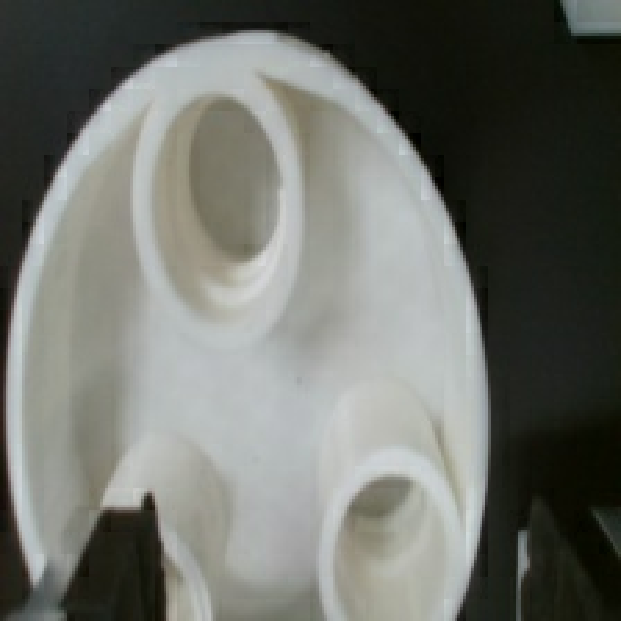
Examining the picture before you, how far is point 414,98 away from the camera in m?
0.111

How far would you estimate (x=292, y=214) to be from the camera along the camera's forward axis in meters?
0.086

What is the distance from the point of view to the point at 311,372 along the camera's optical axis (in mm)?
116

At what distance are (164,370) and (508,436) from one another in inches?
3.86

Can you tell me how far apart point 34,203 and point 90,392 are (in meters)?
0.030

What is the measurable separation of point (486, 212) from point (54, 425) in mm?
113

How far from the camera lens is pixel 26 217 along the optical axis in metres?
0.113

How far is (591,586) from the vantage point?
71 mm

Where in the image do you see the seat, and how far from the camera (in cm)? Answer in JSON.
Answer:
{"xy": [278, 361], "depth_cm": 11.6}

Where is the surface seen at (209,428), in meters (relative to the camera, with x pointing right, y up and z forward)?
(-0.029, -0.019, 0.119)

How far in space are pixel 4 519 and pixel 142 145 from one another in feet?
0.297

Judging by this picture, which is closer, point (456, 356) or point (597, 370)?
point (456, 356)

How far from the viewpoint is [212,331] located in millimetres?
90

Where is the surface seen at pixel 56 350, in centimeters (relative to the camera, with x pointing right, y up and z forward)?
(-6.2, -0.6, 10.6)

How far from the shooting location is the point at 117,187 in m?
0.105

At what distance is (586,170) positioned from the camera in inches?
4.54
